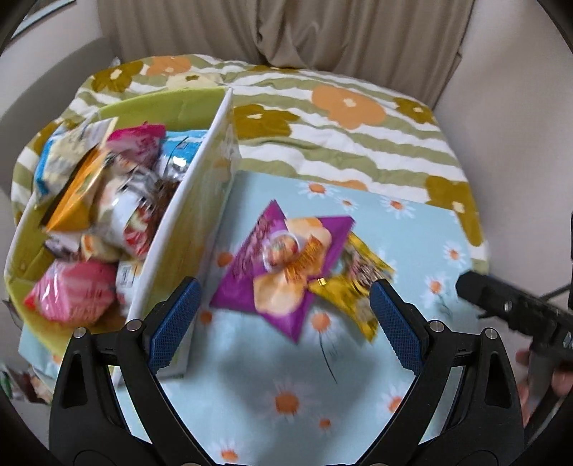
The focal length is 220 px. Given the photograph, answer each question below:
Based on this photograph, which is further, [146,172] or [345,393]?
[345,393]

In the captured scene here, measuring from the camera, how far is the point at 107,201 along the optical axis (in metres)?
0.12

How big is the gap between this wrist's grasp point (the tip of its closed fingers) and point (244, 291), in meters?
0.07

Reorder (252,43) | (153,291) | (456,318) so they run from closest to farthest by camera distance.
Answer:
(153,291)
(456,318)
(252,43)

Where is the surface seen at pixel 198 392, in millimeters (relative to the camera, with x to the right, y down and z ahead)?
(-89, 175, 159)

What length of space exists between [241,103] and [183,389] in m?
0.81

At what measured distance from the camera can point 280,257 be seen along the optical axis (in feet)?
0.55

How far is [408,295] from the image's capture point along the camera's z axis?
0.24 meters

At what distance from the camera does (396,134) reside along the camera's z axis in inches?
26.47

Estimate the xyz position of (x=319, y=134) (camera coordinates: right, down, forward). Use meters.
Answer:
(0.106, -0.268, 0.642)

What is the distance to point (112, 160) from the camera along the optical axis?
119 millimetres

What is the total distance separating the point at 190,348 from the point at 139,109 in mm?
308

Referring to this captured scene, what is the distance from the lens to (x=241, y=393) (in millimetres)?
167

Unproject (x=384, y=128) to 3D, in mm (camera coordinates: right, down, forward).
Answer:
(354, -333, 685)

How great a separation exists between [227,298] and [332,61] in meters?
1.16

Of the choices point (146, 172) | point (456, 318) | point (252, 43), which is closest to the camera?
point (146, 172)

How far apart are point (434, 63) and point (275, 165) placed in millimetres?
1050

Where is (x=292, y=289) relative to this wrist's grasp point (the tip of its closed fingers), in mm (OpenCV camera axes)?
(5, 21, 40)

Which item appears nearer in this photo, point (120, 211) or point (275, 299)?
point (120, 211)

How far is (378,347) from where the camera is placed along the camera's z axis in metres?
0.20

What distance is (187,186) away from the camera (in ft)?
0.45

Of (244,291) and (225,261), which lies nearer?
(244,291)

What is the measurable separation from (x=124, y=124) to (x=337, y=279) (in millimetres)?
343

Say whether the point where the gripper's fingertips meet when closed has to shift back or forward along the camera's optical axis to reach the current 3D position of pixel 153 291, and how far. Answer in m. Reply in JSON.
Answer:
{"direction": "back", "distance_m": 0.024}

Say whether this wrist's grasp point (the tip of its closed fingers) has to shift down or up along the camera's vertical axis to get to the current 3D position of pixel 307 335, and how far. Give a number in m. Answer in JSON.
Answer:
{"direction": "down", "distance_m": 0.086}

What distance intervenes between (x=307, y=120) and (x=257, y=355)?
0.68 metres

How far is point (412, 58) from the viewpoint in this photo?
2.485 ft
